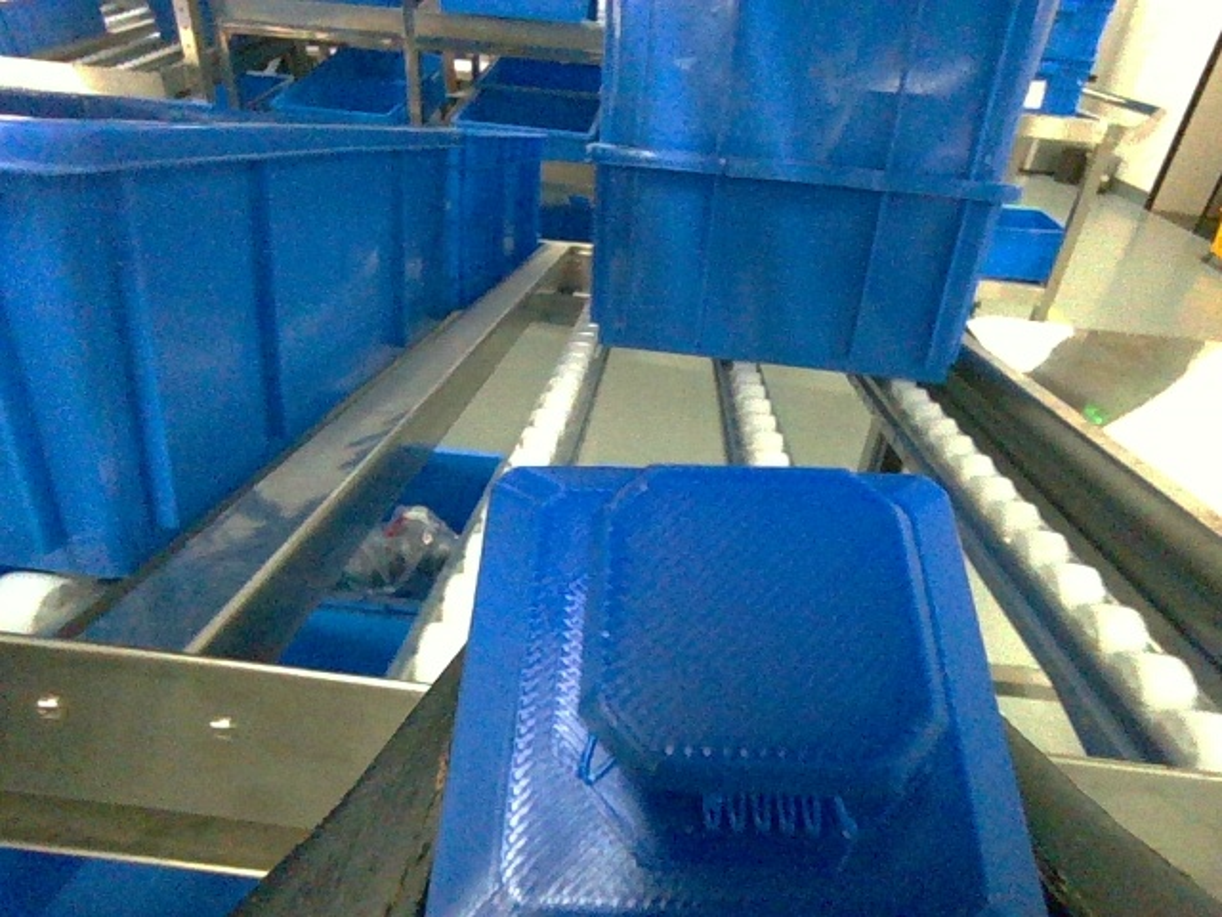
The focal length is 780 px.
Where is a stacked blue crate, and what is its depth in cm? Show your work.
Location: (812, 191)
Edge pixels: (590, 147), (1014, 193)
Span in pixels = sqrt((1014 - 590)**2 + (193 - 147)**2) = 426 px
Actual span ~ 33.7 cm
Depth = focal length * actual span / span in pixels = 780 * 33.7 / 426 = 61.7 cm
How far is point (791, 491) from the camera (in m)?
0.073
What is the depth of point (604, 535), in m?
0.069
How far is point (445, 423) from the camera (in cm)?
53.9
